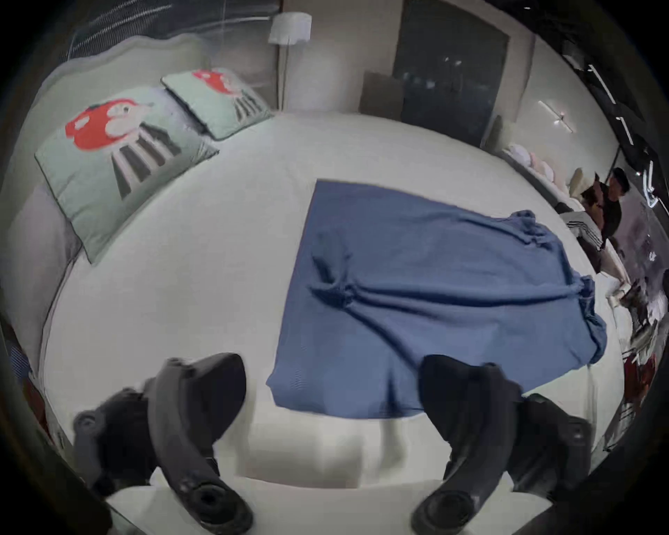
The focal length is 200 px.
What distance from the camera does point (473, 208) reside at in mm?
332

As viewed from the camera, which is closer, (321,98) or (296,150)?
(296,150)

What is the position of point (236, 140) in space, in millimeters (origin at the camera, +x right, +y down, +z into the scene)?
(-312, -402, 493)

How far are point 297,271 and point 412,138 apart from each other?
2.441 feet

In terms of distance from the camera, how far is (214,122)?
18.50 inches

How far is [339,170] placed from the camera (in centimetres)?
35.7

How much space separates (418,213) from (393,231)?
0.07 m

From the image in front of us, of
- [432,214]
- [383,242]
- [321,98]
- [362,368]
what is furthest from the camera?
[321,98]

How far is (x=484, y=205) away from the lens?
350mm

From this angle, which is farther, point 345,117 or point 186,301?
point 345,117

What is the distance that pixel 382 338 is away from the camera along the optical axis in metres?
0.16

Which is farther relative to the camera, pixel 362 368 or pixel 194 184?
pixel 194 184

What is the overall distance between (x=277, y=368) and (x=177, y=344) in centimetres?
10.5

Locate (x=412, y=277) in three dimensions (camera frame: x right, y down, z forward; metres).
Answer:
(0.084, 0.012, 0.207)

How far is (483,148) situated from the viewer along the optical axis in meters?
2.01

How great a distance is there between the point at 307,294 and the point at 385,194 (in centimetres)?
22.3

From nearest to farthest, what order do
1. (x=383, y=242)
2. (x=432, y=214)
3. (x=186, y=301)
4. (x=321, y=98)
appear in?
(x=186, y=301) → (x=383, y=242) → (x=432, y=214) → (x=321, y=98)

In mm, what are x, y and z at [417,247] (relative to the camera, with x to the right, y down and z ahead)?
(104, -25, 237)

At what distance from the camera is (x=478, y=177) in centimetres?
47.6

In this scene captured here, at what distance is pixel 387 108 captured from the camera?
1351 mm

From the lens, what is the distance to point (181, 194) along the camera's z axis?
0.29 m

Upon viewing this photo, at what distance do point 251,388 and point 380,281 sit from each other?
0.16m

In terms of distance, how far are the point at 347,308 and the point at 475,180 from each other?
55.8 cm
